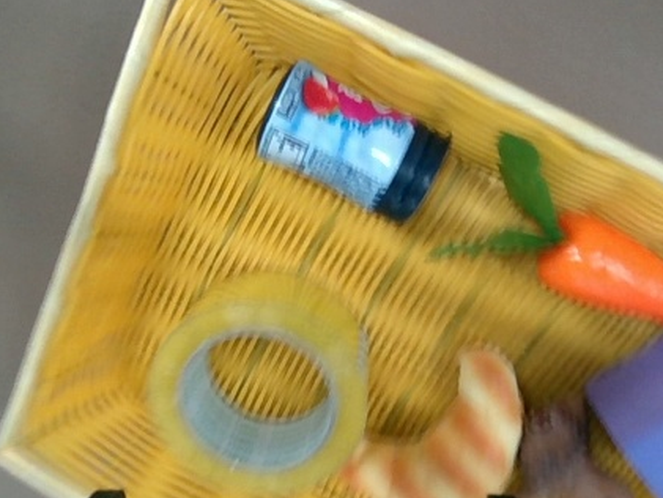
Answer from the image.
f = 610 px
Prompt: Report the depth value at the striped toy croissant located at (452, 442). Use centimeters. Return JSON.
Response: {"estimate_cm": 33.0}

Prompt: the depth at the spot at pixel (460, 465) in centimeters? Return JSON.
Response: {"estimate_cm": 32.6}

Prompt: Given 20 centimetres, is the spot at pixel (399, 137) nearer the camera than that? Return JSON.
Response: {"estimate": false}

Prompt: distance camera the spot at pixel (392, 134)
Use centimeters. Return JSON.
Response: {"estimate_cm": 27.1}

